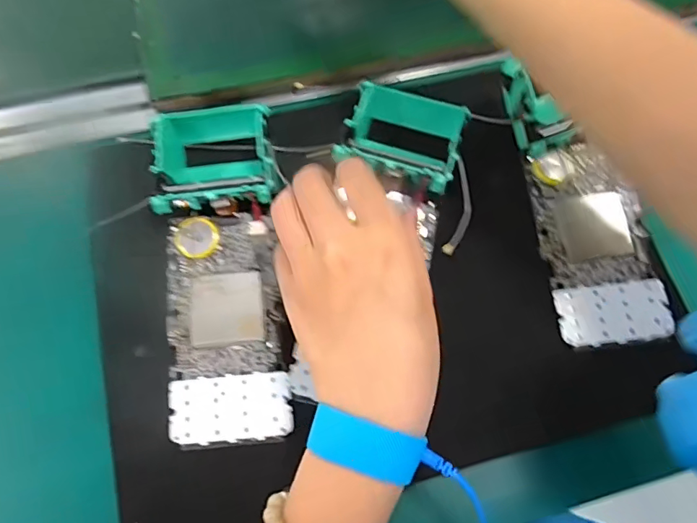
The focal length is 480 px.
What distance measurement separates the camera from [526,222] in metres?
0.305

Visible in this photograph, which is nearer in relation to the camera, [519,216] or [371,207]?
[371,207]

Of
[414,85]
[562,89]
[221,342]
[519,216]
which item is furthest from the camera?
[414,85]

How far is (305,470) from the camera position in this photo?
8.54 inches

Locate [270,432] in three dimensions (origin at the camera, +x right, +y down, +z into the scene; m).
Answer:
(-0.042, 0.093, 0.258)

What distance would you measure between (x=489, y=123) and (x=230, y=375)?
0.229 metres

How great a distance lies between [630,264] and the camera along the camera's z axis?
293 millimetres

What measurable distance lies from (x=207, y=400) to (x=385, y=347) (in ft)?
0.385

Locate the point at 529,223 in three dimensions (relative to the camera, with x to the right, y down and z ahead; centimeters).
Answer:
(11.6, -2.4, 30.4)

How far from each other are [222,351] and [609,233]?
24.6 centimetres

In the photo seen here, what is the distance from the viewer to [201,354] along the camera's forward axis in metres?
0.268

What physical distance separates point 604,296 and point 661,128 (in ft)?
0.378

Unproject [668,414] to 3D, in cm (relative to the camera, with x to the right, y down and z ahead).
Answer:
(13.9, 6.6, 20.6)

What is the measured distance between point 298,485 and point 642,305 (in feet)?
0.737

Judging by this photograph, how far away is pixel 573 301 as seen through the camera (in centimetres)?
28.9

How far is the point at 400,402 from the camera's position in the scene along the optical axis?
20.7 cm

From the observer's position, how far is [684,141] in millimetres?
203

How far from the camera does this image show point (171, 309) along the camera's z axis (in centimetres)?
27.2

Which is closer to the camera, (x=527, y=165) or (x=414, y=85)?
(x=527, y=165)

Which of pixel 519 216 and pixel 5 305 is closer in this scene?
pixel 519 216

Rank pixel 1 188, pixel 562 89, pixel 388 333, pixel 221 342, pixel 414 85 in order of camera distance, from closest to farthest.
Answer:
pixel 388 333 → pixel 562 89 → pixel 221 342 → pixel 414 85 → pixel 1 188

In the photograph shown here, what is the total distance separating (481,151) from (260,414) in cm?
21.8

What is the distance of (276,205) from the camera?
0.755ft
